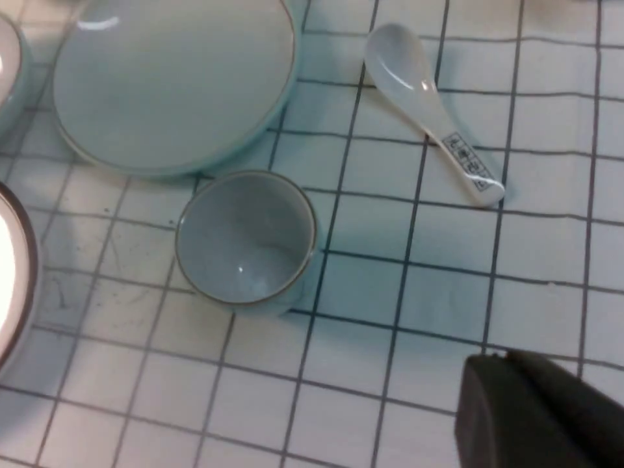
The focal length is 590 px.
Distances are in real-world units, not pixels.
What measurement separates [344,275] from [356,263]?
10 mm

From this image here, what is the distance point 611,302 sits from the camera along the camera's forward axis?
0.322 meters

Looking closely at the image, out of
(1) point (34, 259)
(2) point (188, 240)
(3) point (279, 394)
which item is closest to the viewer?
(2) point (188, 240)

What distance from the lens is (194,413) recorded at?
1.096 feet

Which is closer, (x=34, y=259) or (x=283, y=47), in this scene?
(x=34, y=259)

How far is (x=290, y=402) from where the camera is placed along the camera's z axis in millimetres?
328

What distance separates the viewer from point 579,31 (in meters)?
0.385

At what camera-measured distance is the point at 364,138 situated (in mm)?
381

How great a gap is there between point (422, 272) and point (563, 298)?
0.076 metres

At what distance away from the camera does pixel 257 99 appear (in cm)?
39.8

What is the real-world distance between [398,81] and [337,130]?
4.9cm

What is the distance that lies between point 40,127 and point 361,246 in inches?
9.97

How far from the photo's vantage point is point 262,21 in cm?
41.8

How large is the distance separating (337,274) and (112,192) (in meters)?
0.165

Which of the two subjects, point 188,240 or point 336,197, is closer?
point 188,240

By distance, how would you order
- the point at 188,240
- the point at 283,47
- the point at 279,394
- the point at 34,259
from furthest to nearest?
the point at 283,47 → the point at 34,259 → the point at 279,394 → the point at 188,240

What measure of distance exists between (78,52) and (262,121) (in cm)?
16.2

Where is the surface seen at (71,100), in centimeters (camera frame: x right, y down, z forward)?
(-17.1, -9.5, 41.6)

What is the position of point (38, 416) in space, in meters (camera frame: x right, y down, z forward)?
(-0.164, 0.110, 0.347)

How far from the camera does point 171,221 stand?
1.247 ft

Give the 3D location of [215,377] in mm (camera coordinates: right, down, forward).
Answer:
(-56, 84, 339)

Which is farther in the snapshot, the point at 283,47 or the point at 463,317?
the point at 283,47

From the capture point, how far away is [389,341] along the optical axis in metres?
0.332
